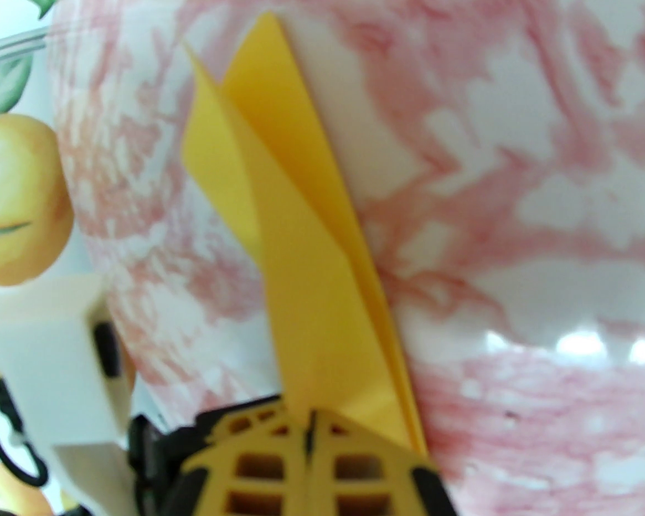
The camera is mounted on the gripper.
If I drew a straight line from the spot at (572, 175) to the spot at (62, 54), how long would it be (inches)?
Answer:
~18.2 inches
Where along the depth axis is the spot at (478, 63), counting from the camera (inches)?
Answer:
~2.7 inches
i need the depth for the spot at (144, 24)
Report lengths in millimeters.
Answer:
~149 millimeters
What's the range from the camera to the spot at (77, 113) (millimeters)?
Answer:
~284 millimeters
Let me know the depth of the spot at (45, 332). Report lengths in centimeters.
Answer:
~6.7 centimeters
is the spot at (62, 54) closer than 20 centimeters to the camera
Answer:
no
